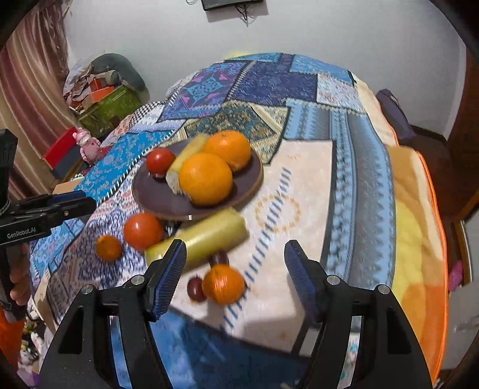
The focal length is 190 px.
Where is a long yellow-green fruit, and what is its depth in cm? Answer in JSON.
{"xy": [221, 231], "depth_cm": 17.8}
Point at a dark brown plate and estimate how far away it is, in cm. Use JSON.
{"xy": [153, 195], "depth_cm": 24.5}
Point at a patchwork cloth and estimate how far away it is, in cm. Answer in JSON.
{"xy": [305, 112], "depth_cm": 33.5}
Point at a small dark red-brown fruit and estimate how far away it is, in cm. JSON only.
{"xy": [193, 288], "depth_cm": 15.7}
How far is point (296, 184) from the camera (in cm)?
22.9
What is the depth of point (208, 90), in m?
0.455
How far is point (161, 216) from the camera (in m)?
0.202
